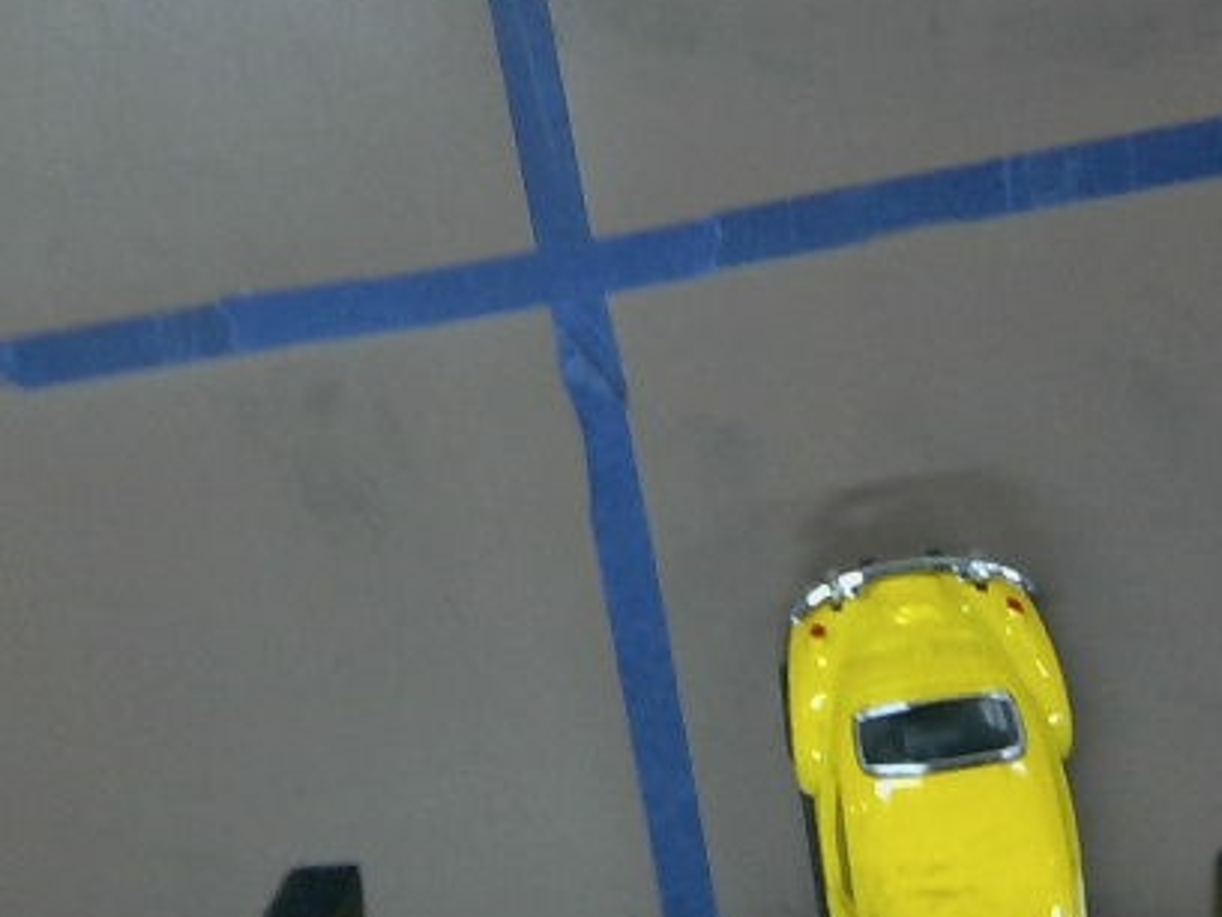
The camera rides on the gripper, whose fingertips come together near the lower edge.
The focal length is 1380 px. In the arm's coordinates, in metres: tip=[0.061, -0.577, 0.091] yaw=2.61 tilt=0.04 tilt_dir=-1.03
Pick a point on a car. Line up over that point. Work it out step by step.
Car: at (926, 702)
Where the gripper would land: (765, 670)
Offset right in the picture ≈ 0.026 m
Offset up in the picture ≈ 0.001 m
Picture right, in the arm's axes = (cos(yaw), sin(yaw)) = (cos(2.61), sin(2.61)) = (-0.862, 0.507)
Picture up, in the arm's axes = (-sin(yaw), cos(yaw)) = (-0.507, -0.862)
Move = offset right · picture right + offset up · picture up = 0.026 · (-0.862, 0.507) + 0.001 · (-0.507, -0.862) = (-0.023, 0.012) m
Target = tip + move = (0.061, -0.577) + (-0.023, 0.012) = (0.038, -0.565) m
Length of the move = √((-0.023)² + 0.012²) = 0.026 m
Lined up already (within 0.02 m)? 0.026 ≥ 0.02, so no
